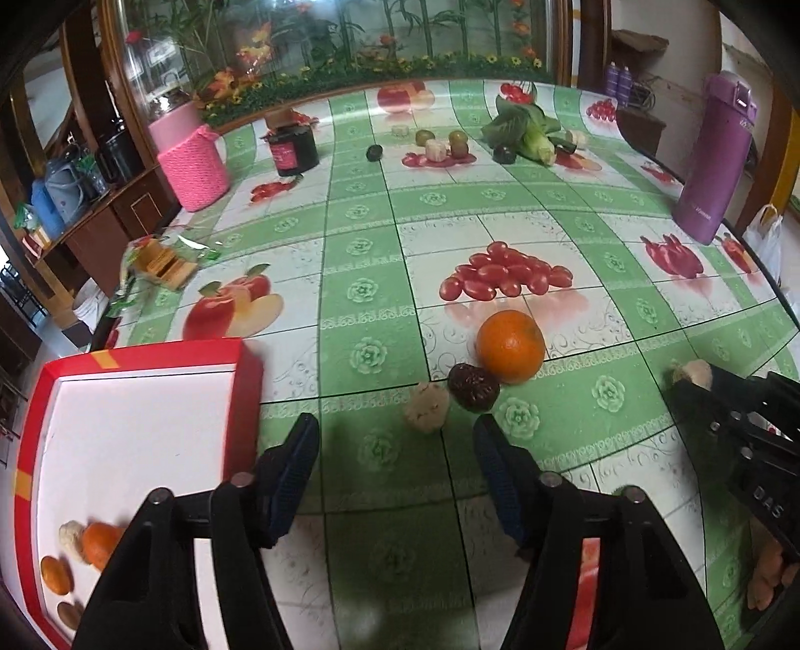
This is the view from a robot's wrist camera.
1. Width of the dark red wrinkled fruit please.
A. 1 inch B. 4 inches C. 7 inches D. 2 inches
A
2. Tell me the distance from the viewpoint to the red box. In inches, please. A rough figure will do.
5 inches
3. I want to know how far the dark red wrinkled fruit is from the camera. In inches, please. A rough figure will do.
5 inches
4. how far away is the pale beige chunk from the camera in this shot
A. 5 inches B. 11 inches C. 2 inches
A
5. If I'm looking through this camera, how far away is the orange?
A. 2 inches B. 23 inches C. 11 inches D. 5 inches
D
